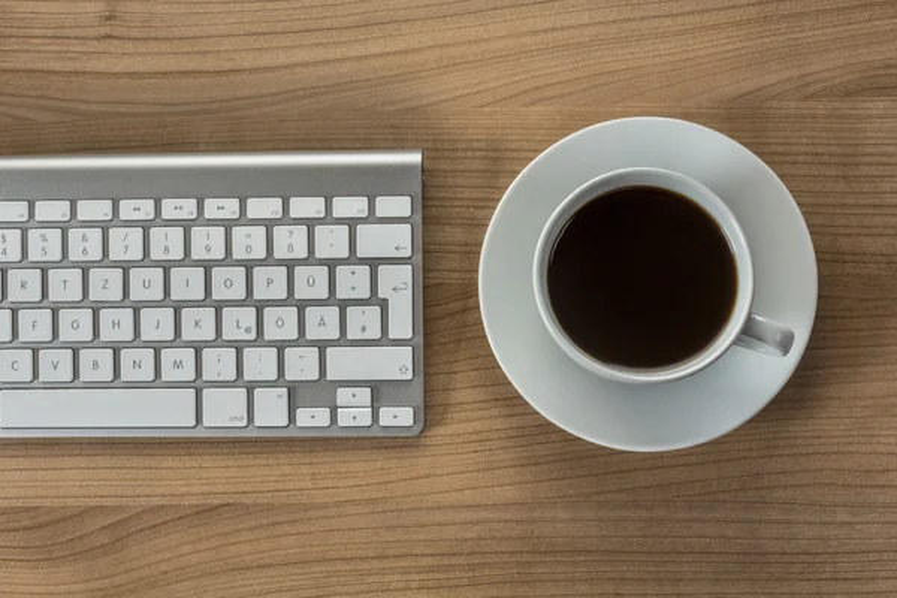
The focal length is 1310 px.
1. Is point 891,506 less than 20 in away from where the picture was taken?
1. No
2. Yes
1
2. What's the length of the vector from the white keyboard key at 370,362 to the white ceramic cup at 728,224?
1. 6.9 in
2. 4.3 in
1
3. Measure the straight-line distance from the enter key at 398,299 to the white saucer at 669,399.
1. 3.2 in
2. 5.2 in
2
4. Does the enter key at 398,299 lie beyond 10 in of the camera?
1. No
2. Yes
2
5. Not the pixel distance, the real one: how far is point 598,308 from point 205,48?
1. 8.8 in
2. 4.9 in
1
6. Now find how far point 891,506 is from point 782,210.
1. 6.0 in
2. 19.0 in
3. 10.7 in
1
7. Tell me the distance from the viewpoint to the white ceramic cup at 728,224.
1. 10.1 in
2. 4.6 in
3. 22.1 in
3
